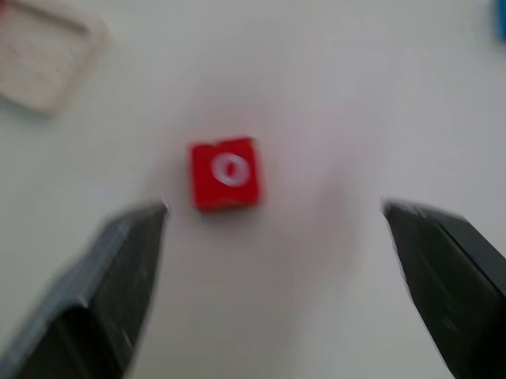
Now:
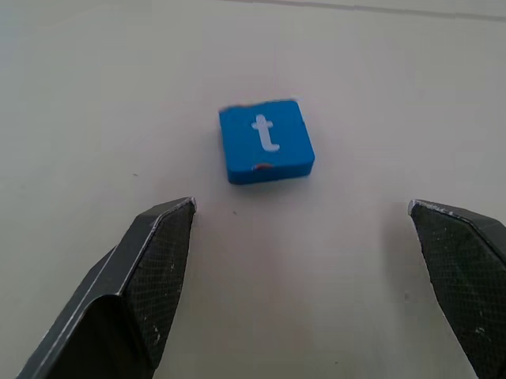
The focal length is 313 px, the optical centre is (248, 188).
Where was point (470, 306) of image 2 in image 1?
on the gripper
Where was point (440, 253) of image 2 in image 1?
on the gripper
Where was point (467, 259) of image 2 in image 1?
on the gripper
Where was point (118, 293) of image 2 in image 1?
on the gripper
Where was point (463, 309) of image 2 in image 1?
on the gripper
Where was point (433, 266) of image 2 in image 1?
on the gripper
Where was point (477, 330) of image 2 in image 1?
on the gripper
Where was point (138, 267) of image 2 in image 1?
on the gripper
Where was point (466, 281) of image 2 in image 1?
on the gripper
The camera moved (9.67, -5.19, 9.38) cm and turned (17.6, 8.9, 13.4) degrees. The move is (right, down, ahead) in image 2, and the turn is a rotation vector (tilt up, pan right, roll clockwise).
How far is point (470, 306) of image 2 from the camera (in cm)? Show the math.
Match in image 1: it moves with the camera, so can't triangulate
Depth ≈ 6.9 cm
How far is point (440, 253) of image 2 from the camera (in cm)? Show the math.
Match in image 1: it moves with the camera, so can't triangulate
Depth ≈ 8.0 cm
